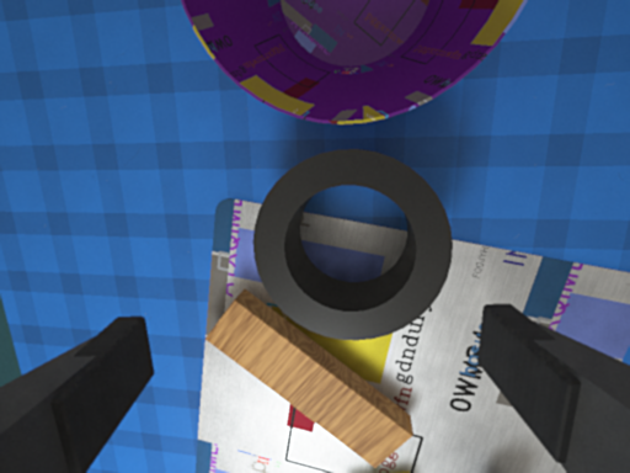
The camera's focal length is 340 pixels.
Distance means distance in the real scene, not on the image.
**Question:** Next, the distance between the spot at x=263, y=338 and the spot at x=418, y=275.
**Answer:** Roughly 12.4 centimetres

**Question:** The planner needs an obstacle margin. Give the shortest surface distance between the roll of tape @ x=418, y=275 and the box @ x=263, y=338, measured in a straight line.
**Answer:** Roughly 3.1 centimetres

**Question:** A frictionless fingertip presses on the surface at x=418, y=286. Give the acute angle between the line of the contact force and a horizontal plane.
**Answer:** Roughly 90°

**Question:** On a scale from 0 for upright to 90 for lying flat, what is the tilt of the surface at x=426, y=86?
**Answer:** Roughly 31°

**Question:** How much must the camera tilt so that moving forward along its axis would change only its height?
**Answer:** Roughly 17°

